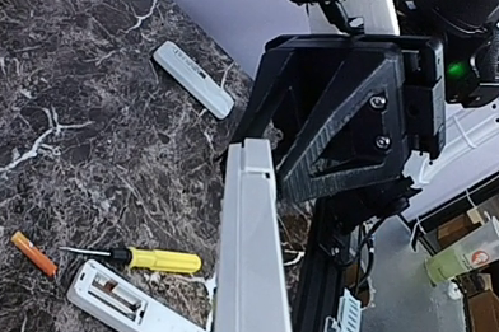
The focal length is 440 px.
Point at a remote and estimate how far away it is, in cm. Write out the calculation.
Pixel: (168, 55)
Opposite edges: (159, 47), (229, 112)
Apparent span = √((229 - 159)² + (112 - 47)²) = 96 px
Actual span ≈ 13.1 cm
Distance from the camera = focal length · actual span / apparent span = 440 · 13.1 / 96 = 60.0 cm
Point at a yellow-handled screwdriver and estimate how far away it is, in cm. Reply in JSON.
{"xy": [163, 261], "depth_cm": 38.8}
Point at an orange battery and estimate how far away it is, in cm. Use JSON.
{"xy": [41, 261], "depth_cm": 30.8}
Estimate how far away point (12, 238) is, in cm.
30.1
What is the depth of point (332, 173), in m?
0.184
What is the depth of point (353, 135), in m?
0.205
